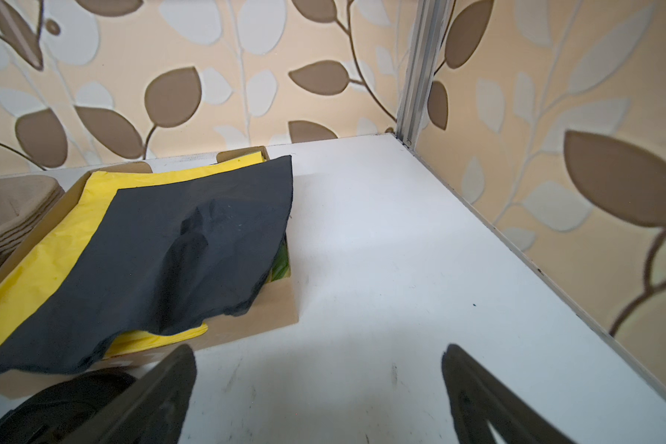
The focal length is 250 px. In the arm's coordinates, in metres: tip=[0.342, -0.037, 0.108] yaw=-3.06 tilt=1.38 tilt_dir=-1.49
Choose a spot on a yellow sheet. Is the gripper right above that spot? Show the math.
Yellow sheet: at (36, 277)
Going straight down, the gripper lands at: (316, 438)
Error right in the picture ≈ -0.211 m
Error up in the picture ≈ 0.081 m
Picture right, in the arm's axes = (cos(yaw), sin(yaw)) = (cos(-3.06), sin(-3.06)) = (-0.997, -0.082)
Picture up, in the arm's axes = (-sin(yaw), cos(yaw)) = (0.082, -0.997)
Move = error right × picture right + error up × picture up = -0.211 × (-0.997, -0.082) + 0.081 × (0.082, -0.997) = (0.217, -0.063) m
New position = tip + move = (0.342, -0.037) + (0.217, -0.063) = (0.559, -0.100) m
Length of the move = √(0.217² + (-0.063)²) = 0.226 m
Lined up (within 0.02 m)? 0.226 ≥ 0.02, so no
